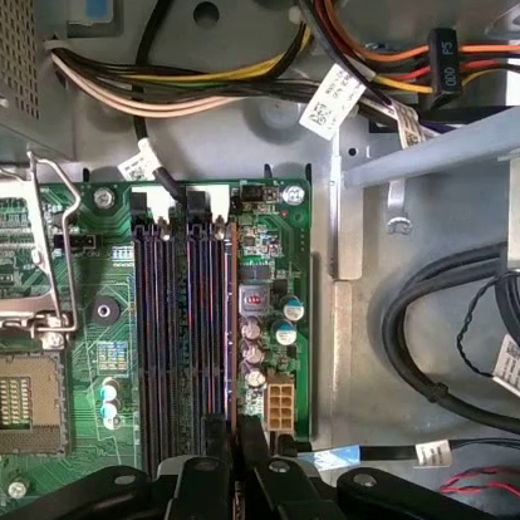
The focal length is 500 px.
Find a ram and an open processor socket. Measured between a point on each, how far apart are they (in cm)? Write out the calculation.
Ram: pixel (230, 347), depth ≈ 18.6 cm
Open processor socket: pixel (15, 403), depth ≈ 19.9 cm
Difference in the image plane ≈ 8.9 cm
Depth difference = 19.9 − 18.6 = 1.3 cm
Total distance = √(difference in the image plane² + depth difference²) = √(8.9² + 1.3²) = 9.0 cm
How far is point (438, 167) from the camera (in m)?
0.118
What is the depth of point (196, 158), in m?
0.198
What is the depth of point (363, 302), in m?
0.208
